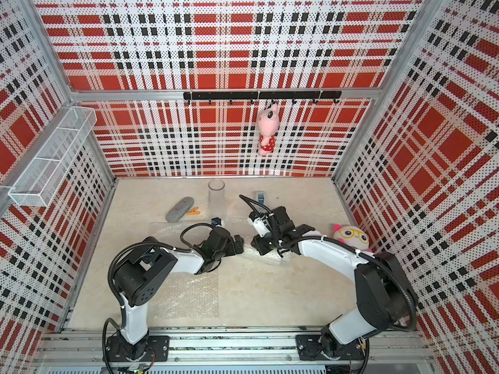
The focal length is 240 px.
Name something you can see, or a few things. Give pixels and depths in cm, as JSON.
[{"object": "grey oval case", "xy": [179, 208], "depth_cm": 107.4}]
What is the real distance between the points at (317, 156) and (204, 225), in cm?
70.3
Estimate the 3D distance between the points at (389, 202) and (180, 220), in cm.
83.7
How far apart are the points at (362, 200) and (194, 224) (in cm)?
77.1
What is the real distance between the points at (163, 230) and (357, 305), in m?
0.739
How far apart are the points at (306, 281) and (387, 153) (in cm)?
58.2
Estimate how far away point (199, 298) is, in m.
0.849
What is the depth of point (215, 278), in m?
0.897
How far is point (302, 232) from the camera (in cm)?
64.7
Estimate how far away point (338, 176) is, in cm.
123.0
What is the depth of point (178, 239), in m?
0.814
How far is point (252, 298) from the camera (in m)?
0.855
